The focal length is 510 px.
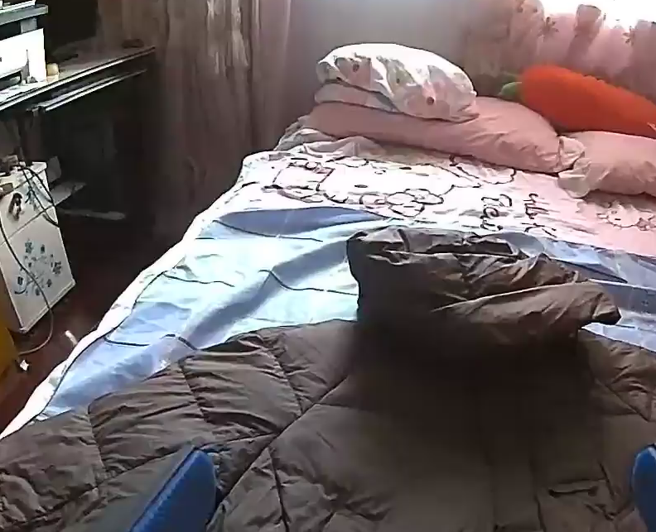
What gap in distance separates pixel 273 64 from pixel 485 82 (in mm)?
680

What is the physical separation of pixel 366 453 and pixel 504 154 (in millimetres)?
951

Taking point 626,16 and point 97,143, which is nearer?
point 626,16

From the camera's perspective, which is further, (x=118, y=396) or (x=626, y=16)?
(x=626, y=16)

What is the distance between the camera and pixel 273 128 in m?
1.699

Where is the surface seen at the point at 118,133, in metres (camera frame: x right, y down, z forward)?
(-0.742, -0.461, 1.629)

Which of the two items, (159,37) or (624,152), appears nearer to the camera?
(624,152)

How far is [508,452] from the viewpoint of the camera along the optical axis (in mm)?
470

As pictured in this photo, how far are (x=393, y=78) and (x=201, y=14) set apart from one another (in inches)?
27.42

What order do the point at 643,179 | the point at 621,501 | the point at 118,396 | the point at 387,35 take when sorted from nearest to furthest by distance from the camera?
1. the point at 621,501
2. the point at 118,396
3. the point at 643,179
4. the point at 387,35

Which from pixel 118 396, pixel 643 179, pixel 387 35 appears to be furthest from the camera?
pixel 387 35

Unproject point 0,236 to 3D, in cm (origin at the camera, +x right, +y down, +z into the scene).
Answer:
(-90.5, -9.6, 117.7)

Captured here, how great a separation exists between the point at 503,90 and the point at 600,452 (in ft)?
3.898

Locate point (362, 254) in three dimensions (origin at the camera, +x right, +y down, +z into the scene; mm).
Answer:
(38, -13, 570)

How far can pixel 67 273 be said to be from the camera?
4.836ft

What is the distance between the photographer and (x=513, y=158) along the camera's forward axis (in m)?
1.193

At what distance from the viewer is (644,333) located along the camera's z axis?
63.8 cm

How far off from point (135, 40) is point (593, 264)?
1.664 m

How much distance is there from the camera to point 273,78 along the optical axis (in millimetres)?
1598

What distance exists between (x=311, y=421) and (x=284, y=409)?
0.031 m

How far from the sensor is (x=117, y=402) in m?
0.500

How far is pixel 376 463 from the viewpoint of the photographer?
46.1 cm

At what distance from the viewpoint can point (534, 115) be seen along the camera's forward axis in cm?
128.7
